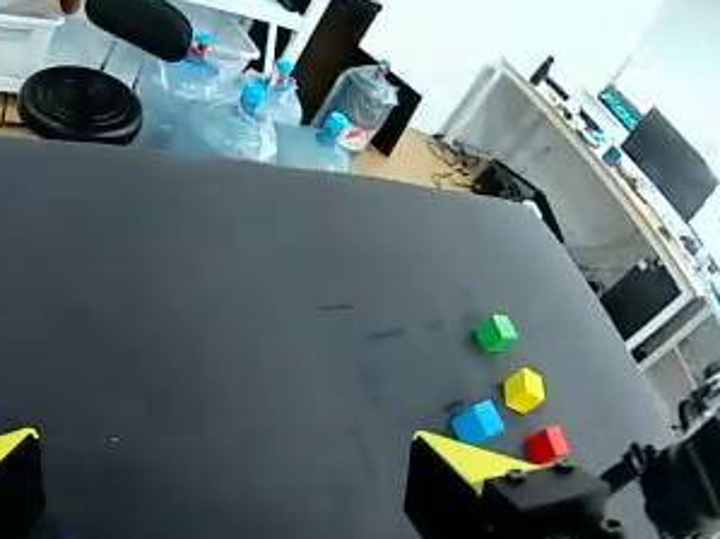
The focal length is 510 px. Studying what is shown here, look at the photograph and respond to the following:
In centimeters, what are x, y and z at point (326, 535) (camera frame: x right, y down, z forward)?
(-1.3, 17.1, 29.5)

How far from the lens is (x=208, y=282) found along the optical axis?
14.63 inches

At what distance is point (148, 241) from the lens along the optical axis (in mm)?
361

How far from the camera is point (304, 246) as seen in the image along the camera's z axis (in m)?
0.47

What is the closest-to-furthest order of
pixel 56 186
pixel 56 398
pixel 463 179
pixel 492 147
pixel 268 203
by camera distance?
pixel 56 398, pixel 56 186, pixel 268 203, pixel 463 179, pixel 492 147

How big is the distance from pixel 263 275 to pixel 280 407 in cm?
12.0

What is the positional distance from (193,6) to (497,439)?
1680mm

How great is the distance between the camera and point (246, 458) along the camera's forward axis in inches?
11.77

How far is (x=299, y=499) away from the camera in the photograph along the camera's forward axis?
30.2 cm

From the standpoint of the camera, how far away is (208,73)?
132.9cm

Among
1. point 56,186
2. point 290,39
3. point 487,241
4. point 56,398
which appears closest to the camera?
point 56,398

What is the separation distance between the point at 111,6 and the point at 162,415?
44.30 inches

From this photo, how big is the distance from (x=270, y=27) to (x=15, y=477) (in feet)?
6.19

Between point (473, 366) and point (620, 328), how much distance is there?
83.63 inches

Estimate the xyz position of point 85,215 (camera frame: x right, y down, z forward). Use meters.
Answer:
(-0.205, -0.041, 0.339)

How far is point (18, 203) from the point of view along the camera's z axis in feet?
1.00

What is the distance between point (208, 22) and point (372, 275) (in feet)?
4.98

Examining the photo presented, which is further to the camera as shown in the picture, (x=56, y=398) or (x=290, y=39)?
(x=290, y=39)

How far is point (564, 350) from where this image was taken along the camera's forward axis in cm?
66.1

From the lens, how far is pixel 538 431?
50.4cm

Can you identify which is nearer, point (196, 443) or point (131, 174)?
point (196, 443)

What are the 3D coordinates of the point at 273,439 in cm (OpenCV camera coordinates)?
(-5.3, 11.3, 32.0)

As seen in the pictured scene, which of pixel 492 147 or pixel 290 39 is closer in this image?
pixel 290 39
